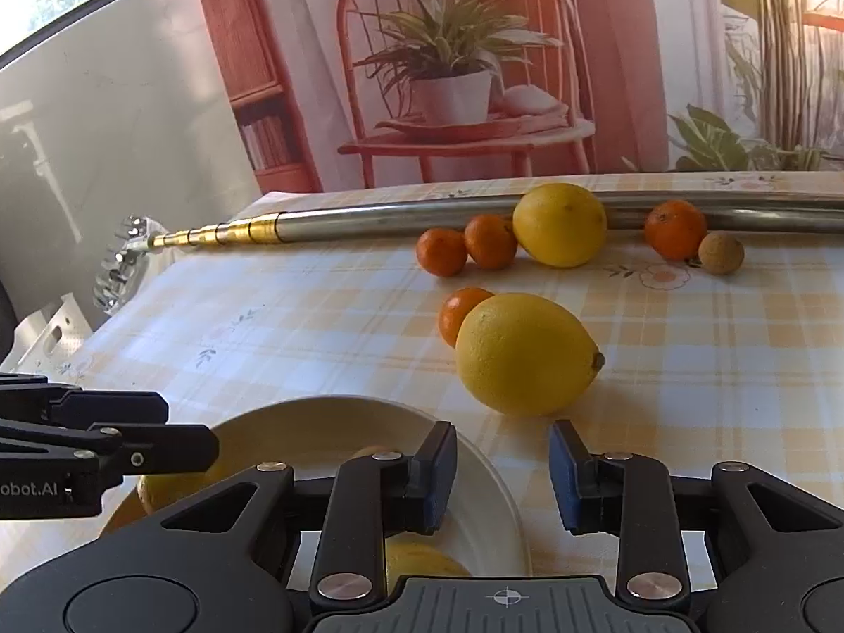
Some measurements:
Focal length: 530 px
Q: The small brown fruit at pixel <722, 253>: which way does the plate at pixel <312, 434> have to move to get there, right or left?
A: right
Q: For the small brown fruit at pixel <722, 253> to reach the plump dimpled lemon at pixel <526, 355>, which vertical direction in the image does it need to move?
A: down
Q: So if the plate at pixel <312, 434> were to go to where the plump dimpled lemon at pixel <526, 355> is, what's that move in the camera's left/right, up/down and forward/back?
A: 9.9 cm right, 4.0 cm up, 1.7 cm back
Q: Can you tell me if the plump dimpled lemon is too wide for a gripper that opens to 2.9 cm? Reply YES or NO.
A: YES
